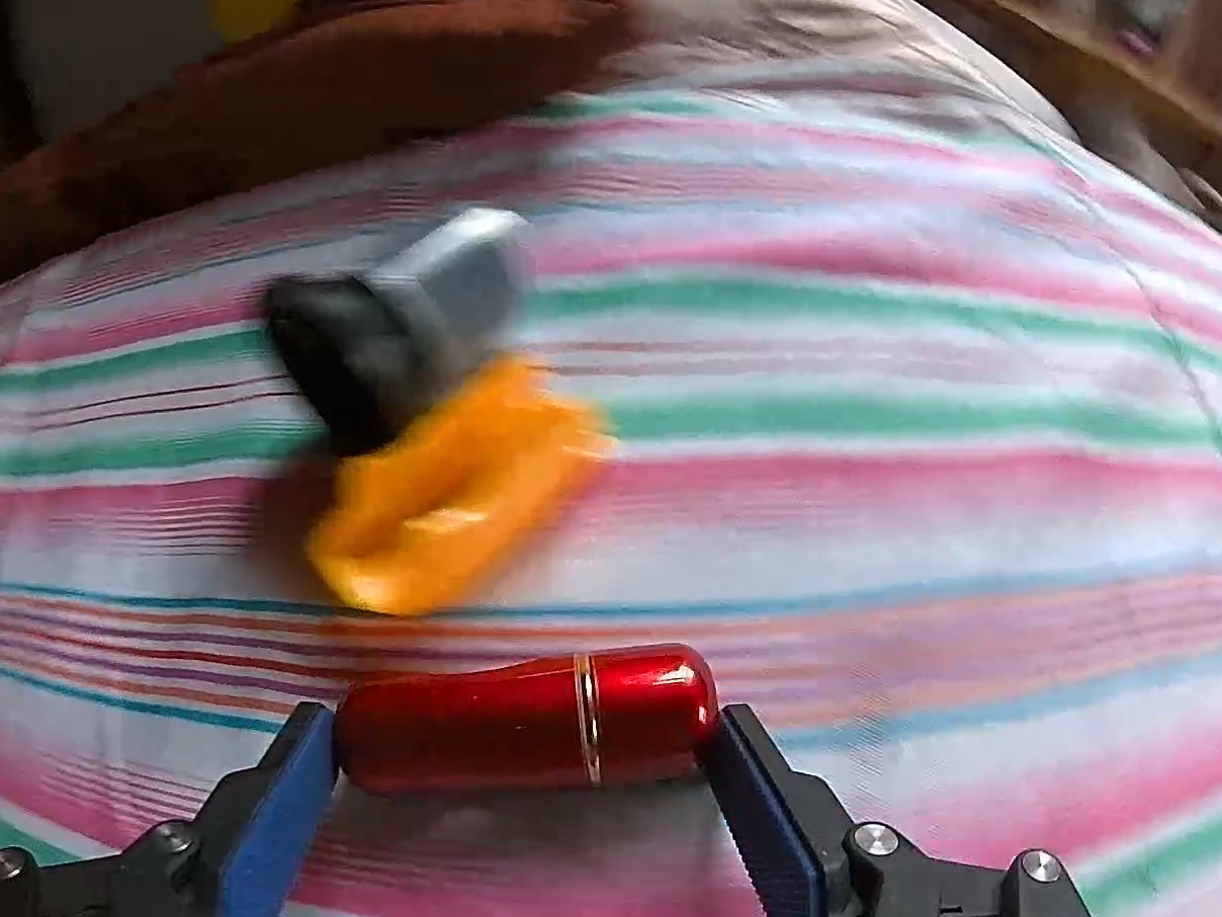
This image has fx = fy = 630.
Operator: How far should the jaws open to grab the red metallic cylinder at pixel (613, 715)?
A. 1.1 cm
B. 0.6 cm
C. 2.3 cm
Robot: C
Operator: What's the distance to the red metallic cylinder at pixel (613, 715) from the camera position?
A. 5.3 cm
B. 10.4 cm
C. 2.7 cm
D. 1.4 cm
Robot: B
